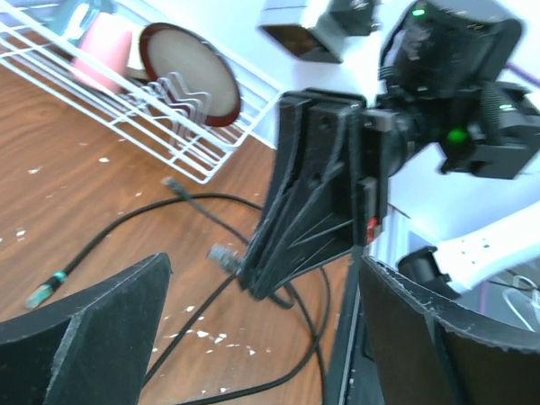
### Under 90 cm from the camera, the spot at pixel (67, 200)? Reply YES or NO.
YES

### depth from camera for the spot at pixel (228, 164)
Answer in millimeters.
656 mm

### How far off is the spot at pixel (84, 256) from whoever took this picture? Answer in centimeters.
42.9 cm

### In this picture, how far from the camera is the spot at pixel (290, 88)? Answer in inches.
28.8 in

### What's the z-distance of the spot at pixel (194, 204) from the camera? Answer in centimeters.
55.6 cm

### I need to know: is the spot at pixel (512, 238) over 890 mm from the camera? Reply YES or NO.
NO

